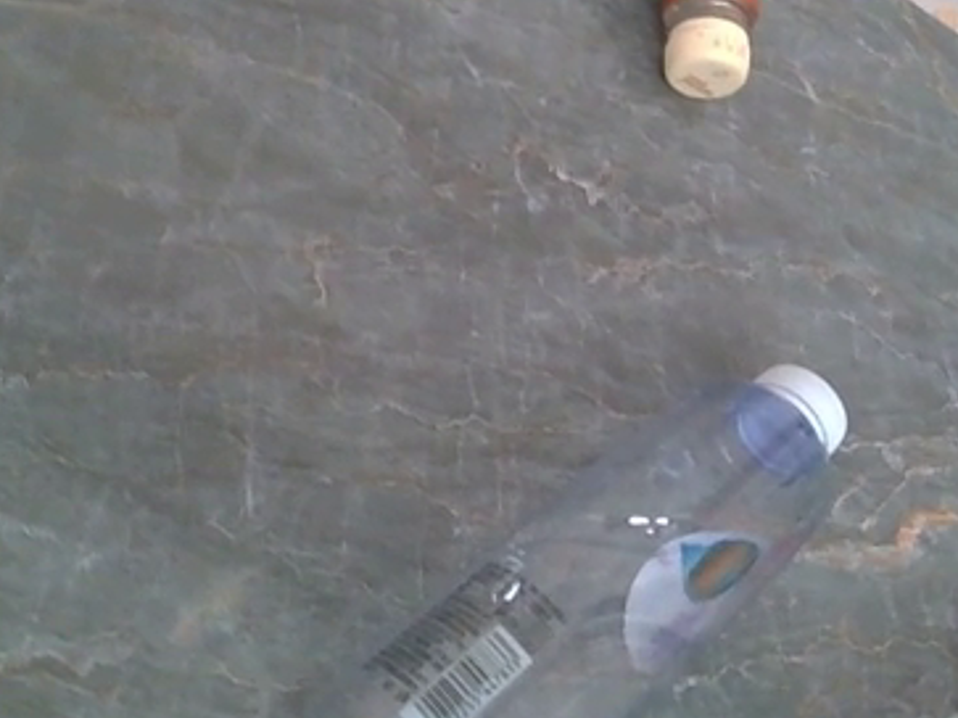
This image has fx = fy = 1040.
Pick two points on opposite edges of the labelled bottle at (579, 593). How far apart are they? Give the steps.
Actual span ≈ 5.4 cm
Opposite edges: (518, 532), (669, 684)
Apparent span = √((669 - 518)² + (684 - 532)²) = 214 px
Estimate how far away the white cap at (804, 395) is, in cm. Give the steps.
Actual span ≈ 2.7 cm
Opposite edges: (776, 367), (842, 432)
Apparent span = √((842 - 776)² + (432 - 367)²) = 93 px
Distance = focal length · actual span / apparent span = 1040 · 2.7 / 93 = 30.2 cm
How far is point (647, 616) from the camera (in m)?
0.253
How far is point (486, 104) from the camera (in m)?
0.372
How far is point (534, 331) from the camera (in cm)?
33.7
